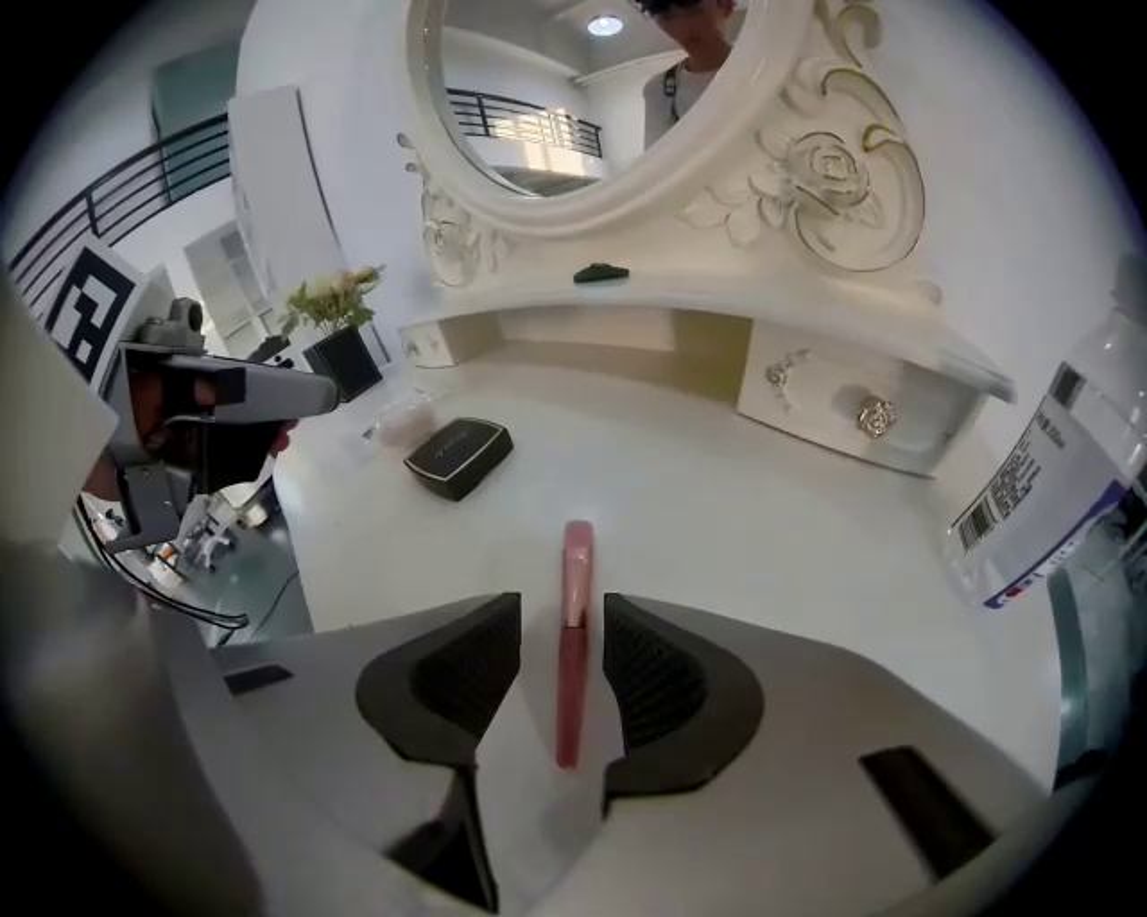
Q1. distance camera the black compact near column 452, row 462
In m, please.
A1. Its depth is about 0.175 m.

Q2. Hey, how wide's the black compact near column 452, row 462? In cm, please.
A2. It's about 6.5 cm across.

